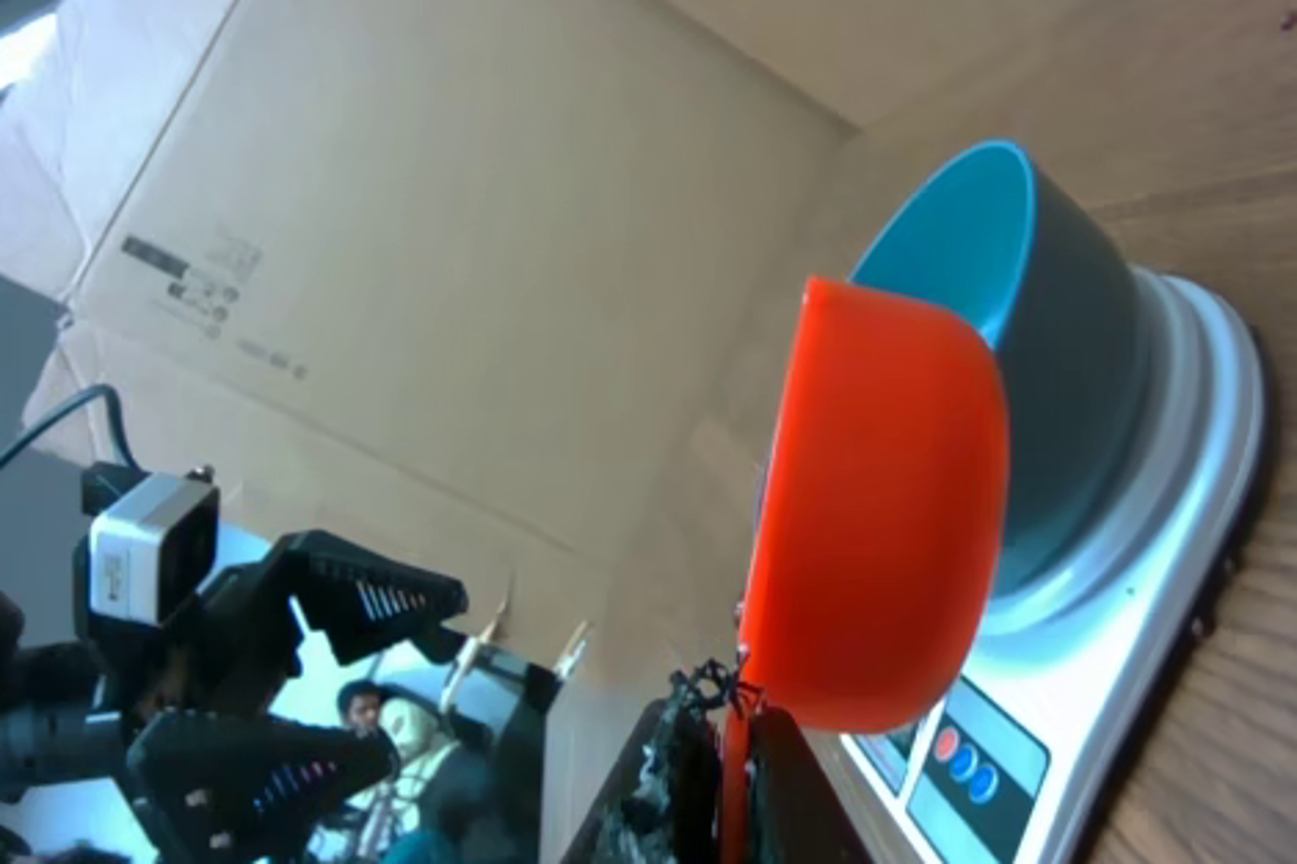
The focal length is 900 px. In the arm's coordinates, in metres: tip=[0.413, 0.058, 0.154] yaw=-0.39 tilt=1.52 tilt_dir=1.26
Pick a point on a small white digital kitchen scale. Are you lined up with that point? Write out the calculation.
Small white digital kitchen scale: pixel (986, 774)
Spot straight below the gripper: below the picture
Gap right in the picture ≈ -0.096 m
Gap up in the picture ≈ 0.130 m
Picture right, in the arm's axes = (cos(yaw), sin(yaw)) = (cos(-0.39), sin(-0.39)) = (0.925, -0.380)
Picture up, in the arm's axes = (-sin(yaw), cos(yaw)) = (0.380, 0.925)
Move = gap right × picture right + gap up × picture up = -0.096 × (0.925, -0.380) + 0.130 × (0.380, 0.925) = (-0.039, 0.157) m
Target = tip + move = (0.413, 0.058) + (-0.039, 0.157) = (0.374, 0.215) m
Length of the move = √((-0.039)² + 0.157²) = 0.162 m
Lined up (within 0.02 m)? 0.162 ≥ 0.02, so no
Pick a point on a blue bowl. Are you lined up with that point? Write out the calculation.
Blue bowl: pixel (992, 249)
Spot straight below the gripper: below the picture
Gap right in the picture ≈ 0.020 m
Gap up in the picture ≈ 0.272 m
Picture right, in the arm's axes = (cos(yaw), sin(yaw)) = (cos(-0.39), sin(-0.39)) = (0.925, -0.380)
Picture up, in the arm's axes = (-sin(yaw), cos(yaw)) = (0.380, 0.925)
Move = gap right × picture right + gap up × picture up = 0.020 × (0.925, -0.380) + 0.272 × (0.380, 0.925) = (0.122, 0.244) m
Target = tip + move = (0.413, 0.058) + (0.122, 0.244) = (0.535, 0.302) m
Length of the move = √(0.122² + 0.244²) = 0.273 m
Lined up (within 0.02 m)? 0.273 ≥ 0.02, so no
